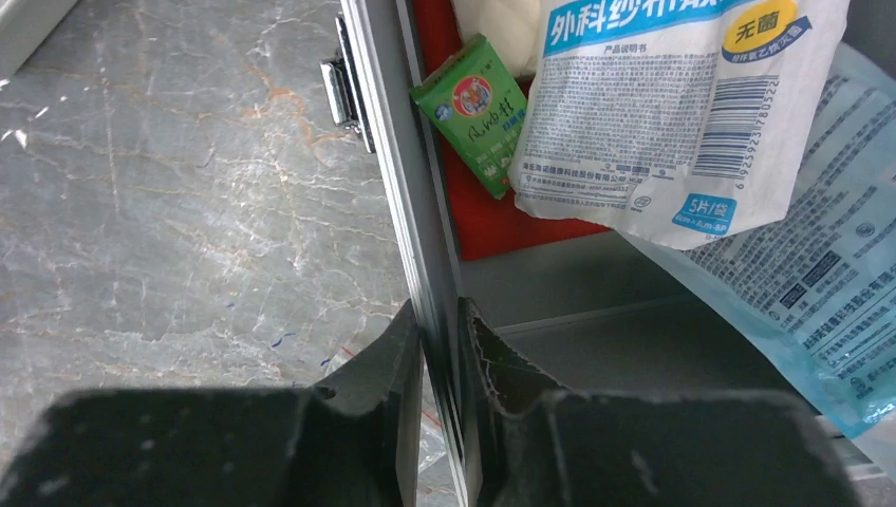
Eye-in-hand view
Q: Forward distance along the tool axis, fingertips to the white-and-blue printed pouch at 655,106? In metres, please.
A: Approximately 0.057 m.
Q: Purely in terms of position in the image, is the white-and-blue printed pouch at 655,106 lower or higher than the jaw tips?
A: In the image, the white-and-blue printed pouch at 655,106 appears higher than the jaw tips.
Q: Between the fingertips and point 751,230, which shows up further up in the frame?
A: Point 751,230 is further up in the frame.
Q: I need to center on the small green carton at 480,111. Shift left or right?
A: For the small green carton at 480,111, it's right.
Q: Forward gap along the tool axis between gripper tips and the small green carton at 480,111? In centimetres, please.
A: Approximately 7.0 cm.
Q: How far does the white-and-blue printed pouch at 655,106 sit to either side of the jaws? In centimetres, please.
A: It comes to 7.4 cm to the right.
